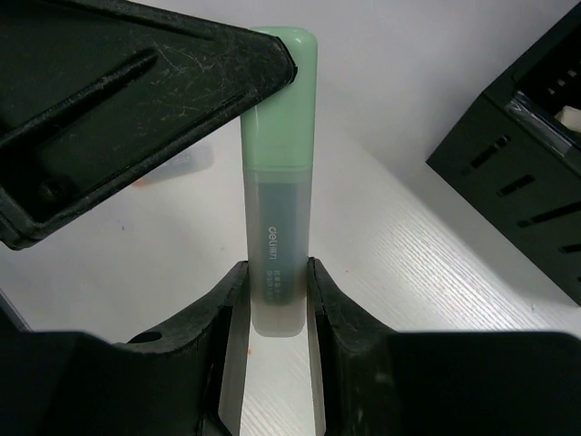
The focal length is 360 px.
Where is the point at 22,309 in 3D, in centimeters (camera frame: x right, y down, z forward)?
(-26.8, 8.8, 35.2)

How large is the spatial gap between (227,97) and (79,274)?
0.335 meters

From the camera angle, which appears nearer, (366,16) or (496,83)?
(496,83)

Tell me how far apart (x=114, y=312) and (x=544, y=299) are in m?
0.397

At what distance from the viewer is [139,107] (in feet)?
0.311

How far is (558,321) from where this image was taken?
1.019 feet

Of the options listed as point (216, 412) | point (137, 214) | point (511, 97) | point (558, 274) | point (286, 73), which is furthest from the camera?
point (137, 214)

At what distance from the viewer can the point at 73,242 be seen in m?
0.361

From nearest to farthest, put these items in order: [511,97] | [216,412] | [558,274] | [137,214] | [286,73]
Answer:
1. [216,412]
2. [286,73]
3. [511,97]
4. [558,274]
5. [137,214]

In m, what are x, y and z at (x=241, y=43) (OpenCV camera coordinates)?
(-0.013, -0.046, 0.093)

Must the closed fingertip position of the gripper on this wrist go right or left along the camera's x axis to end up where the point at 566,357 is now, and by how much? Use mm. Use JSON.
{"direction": "right", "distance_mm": 31}

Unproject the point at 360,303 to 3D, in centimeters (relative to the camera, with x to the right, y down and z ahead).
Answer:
(6.3, 7.6, 32.7)

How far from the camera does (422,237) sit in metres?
0.333

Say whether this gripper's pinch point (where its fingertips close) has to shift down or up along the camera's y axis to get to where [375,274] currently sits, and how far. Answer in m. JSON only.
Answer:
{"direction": "down", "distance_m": 0.031}

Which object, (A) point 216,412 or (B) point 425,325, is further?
(B) point 425,325

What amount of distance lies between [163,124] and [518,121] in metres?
0.214

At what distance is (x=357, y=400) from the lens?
0.053 meters

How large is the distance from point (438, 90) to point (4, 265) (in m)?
0.477

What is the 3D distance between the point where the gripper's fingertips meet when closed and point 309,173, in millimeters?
46

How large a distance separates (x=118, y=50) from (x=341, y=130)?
11.34 inches

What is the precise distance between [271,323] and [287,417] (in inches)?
8.33

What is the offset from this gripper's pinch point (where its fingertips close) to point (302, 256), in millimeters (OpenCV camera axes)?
(9, -6, -13)

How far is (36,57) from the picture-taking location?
0.090 metres

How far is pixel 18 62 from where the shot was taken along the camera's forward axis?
0.294 feet

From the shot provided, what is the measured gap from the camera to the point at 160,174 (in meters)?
0.363

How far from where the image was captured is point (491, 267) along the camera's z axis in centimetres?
32.3

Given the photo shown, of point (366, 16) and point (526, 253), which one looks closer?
point (526, 253)
